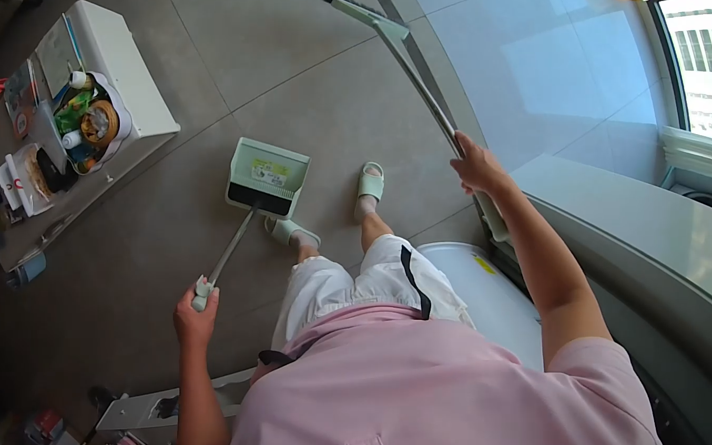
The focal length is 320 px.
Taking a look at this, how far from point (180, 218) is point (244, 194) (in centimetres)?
34.8

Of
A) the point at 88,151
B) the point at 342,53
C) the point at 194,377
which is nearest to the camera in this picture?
the point at 194,377

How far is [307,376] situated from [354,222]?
102.3 centimetres

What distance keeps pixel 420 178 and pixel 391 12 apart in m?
0.66

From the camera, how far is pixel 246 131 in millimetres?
1143

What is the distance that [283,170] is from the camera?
3.768 feet

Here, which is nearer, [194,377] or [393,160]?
[194,377]

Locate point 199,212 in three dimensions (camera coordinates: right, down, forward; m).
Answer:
(-0.608, -0.034, 1.154)

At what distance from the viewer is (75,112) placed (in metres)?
0.60

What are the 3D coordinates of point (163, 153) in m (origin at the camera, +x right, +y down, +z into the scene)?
(-0.736, -0.260, 1.062)

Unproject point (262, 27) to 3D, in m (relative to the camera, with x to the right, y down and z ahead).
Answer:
(-0.328, -0.717, 0.998)

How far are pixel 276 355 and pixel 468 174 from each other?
1.264 ft

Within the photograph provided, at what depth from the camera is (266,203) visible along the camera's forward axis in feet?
3.55

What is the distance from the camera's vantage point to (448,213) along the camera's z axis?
131.4cm

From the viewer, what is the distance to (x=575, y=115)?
3.977ft

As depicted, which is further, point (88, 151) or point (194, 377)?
point (88, 151)

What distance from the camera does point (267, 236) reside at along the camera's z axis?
1.25 metres

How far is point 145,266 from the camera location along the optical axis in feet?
4.13

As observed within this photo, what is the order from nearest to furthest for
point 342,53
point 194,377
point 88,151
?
point 194,377 → point 88,151 → point 342,53

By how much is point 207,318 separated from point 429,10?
1.32 m

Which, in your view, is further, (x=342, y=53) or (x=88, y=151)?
(x=342, y=53)

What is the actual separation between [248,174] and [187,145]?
279mm

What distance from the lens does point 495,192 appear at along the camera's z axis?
0.44m
